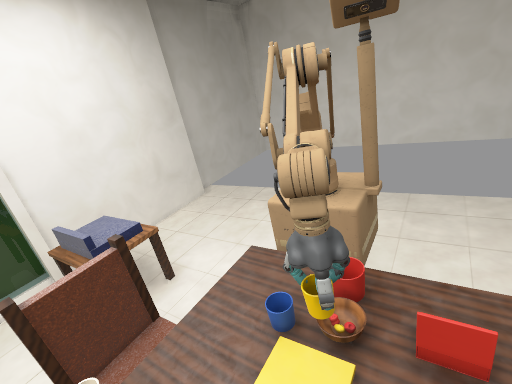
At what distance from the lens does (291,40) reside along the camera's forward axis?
4.56m

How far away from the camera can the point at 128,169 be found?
310.4 centimetres

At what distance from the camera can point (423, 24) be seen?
3585 mm

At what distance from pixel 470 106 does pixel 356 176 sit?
12.372 feet

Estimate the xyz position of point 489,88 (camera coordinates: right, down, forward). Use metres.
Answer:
(3.060, -1.356, 3.509)

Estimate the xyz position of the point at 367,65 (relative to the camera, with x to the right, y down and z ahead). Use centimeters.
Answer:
(34.9, -39.5, 83.7)

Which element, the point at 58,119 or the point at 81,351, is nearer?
the point at 81,351

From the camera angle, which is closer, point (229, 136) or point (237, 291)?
point (237, 291)

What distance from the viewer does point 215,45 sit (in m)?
4.38

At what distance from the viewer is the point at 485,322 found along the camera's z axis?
2.188ft

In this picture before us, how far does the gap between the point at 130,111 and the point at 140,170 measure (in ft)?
2.25

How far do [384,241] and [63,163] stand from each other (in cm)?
299.8

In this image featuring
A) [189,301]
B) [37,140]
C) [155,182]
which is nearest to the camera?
[189,301]

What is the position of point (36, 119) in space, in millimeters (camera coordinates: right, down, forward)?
(-1952, -645, 2381)

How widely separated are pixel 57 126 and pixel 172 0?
95.37 inches

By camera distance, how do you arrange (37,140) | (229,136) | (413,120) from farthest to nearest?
(229,136) → (413,120) → (37,140)

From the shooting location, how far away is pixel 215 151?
14.763ft

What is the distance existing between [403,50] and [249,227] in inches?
132.73

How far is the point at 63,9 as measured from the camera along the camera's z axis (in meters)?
2.51

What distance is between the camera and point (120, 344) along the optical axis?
1.14 metres

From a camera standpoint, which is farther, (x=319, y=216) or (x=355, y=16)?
(x=355, y=16)

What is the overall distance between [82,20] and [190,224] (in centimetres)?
235.4

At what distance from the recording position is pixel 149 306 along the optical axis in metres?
1.24
